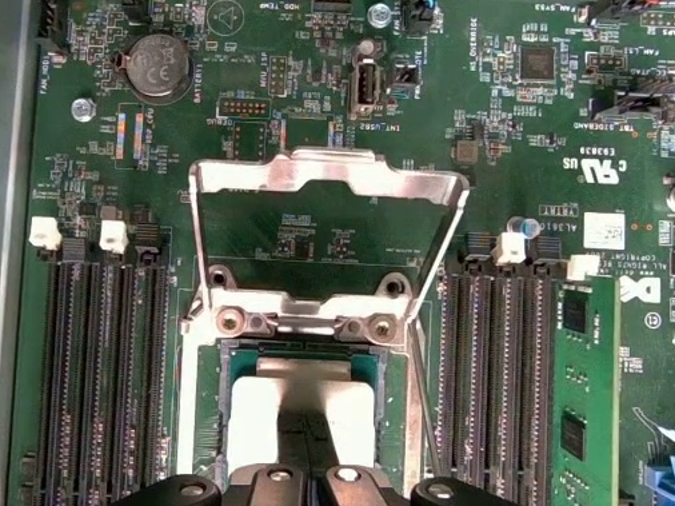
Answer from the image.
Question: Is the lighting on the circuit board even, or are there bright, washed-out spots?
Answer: Bright, washed-out spots on the metal

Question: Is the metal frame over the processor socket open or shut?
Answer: Open

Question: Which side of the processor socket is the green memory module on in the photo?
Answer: The right side

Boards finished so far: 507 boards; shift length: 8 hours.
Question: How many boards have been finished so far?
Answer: So far, 507 boards have been finished.

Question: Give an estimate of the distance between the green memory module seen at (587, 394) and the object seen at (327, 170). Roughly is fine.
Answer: Around 0.10 m.

